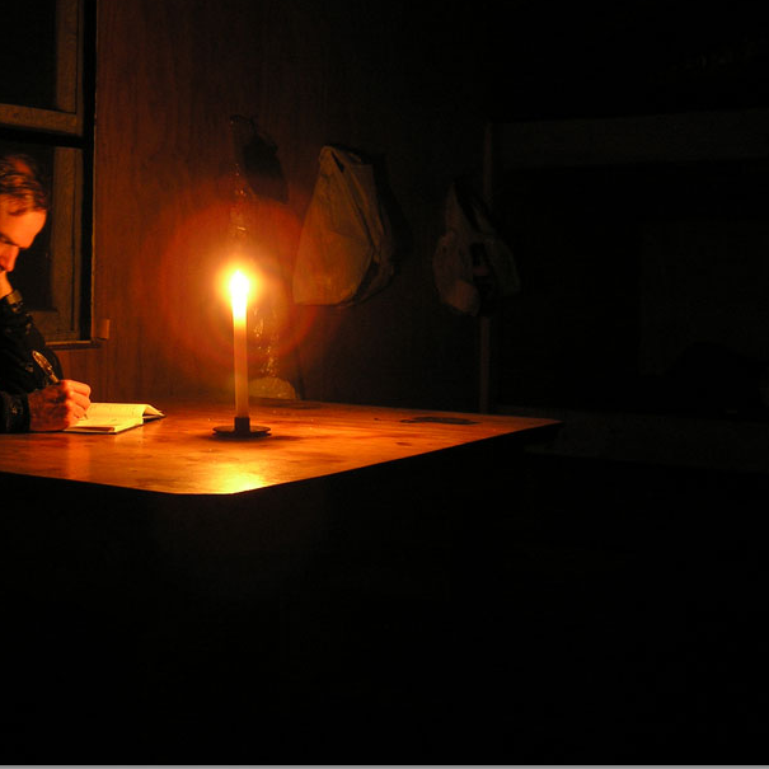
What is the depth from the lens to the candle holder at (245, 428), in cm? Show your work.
Edge pixels: (212, 430), (270, 430)
Real span across the line of sight ≈ 11.8 cm
Apparent span = 270 - 212 = 58 px
Focal length ≈ 1130 px
Depth = focal length · real span / apparent span = 1130 · 11.8 / 58 = 229.9 cm
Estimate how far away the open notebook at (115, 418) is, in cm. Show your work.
Edge pixels: (66, 430), (163, 415)
Real span across the line of sight ≈ 21.6 cm
Apparent span = √((163 - 66)² + (430 - 415)²) = 98 px
Depth = focal length · real span / apparent span = 1130 · 21.6 / 98 = 249.1 cm
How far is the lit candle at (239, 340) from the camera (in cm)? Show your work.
Edge pixels: (239, 270), (239, 431)
Real span across the line of sight ≈ 31.7 cm
Apparent span = 431 - 270 = 161 px
Depth = focal length · real span / apparent span = 1130 · 31.7 / 161 = 222.5 cm
